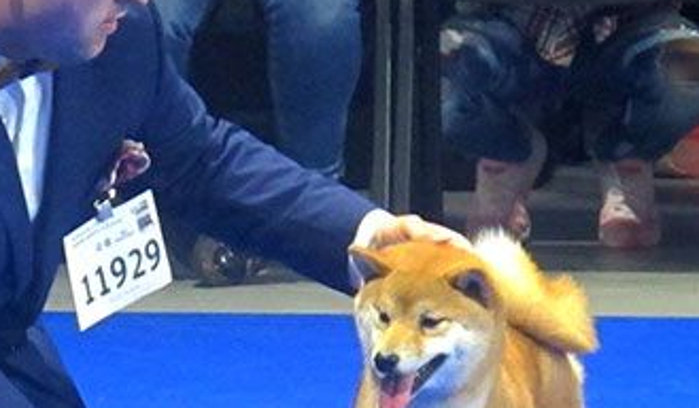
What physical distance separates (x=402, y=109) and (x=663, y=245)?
3.96 ft

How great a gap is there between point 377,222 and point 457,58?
228 inches

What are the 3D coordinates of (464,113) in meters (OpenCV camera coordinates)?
(0.26, -0.21, 11.66)

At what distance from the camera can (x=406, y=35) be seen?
1129 cm

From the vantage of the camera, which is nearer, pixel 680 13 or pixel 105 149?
pixel 105 149

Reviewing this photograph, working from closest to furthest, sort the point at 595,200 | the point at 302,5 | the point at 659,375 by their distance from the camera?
1. the point at 659,375
2. the point at 302,5
3. the point at 595,200

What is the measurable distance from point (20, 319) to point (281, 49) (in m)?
5.29

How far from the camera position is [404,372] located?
5.28 m

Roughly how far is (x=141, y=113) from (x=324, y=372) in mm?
3635

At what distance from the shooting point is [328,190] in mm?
5841

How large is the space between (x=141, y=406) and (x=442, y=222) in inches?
149

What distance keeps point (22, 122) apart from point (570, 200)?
27.4 feet

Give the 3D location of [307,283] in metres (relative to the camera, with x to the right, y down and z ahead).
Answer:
(-0.10, 0.18, 11.43)

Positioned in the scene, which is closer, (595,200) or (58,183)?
(58,183)

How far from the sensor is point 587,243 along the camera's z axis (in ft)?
40.5

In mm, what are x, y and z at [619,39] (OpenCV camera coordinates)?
(609, -371, 11548)

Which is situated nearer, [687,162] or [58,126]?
[58,126]

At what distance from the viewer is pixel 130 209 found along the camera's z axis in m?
5.78

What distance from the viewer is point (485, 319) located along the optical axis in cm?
538

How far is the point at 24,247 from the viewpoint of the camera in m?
5.48

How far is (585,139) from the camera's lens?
11967 mm

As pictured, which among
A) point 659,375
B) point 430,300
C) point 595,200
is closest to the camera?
point 430,300

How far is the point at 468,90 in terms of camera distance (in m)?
11.6
